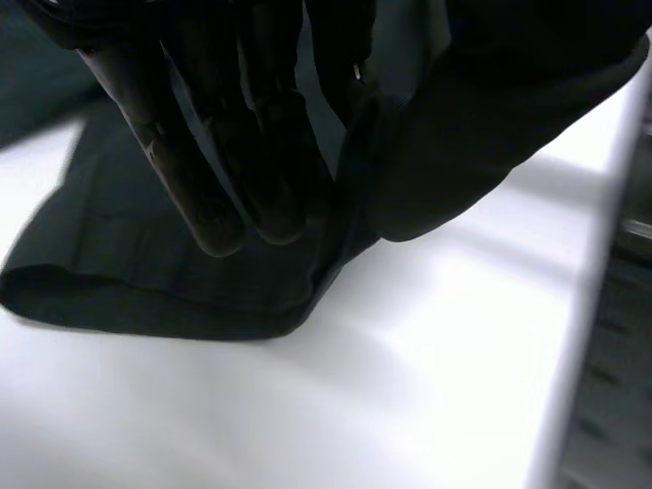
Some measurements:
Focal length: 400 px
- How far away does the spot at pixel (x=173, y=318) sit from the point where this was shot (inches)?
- 11.5 inches
